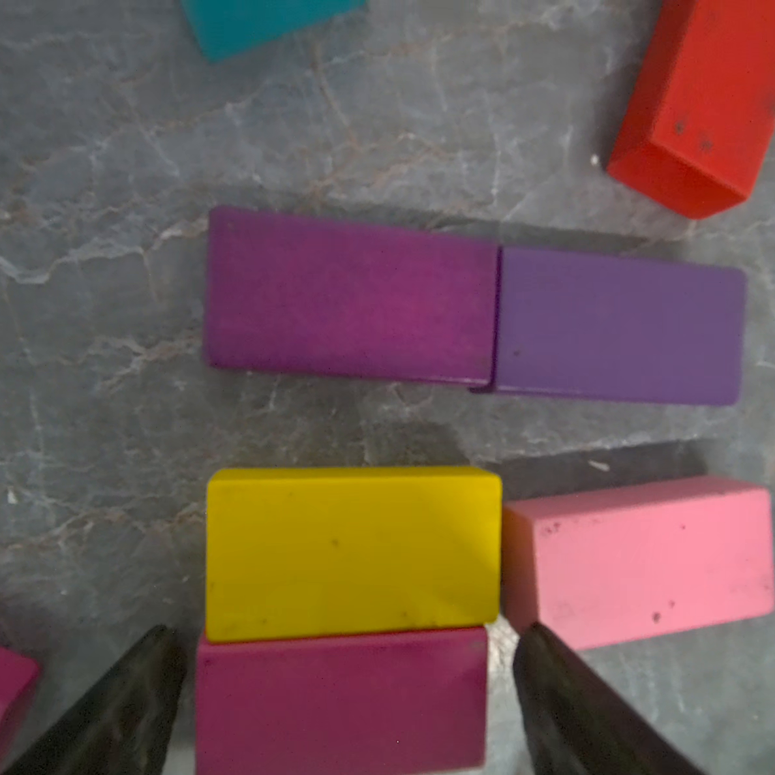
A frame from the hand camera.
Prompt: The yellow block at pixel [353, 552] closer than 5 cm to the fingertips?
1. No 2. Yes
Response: 2.

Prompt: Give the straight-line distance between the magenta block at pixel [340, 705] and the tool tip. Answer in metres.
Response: 0.011 m.

